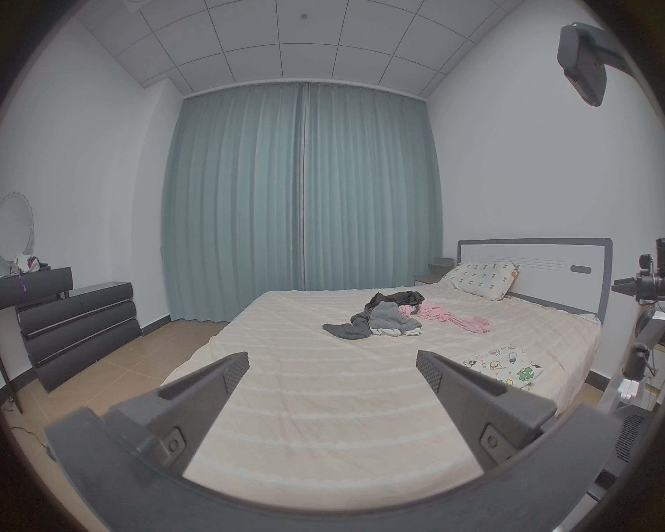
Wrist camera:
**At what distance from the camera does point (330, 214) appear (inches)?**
Looks like 70.7in.

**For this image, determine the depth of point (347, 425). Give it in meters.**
0.291m, roughly.

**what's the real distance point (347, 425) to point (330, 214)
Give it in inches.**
Around 68.0in.

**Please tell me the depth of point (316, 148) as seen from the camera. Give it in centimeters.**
About 170.7cm from the camera.

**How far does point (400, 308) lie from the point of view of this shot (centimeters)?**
That's 89.4cm.

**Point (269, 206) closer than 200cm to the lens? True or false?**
True.

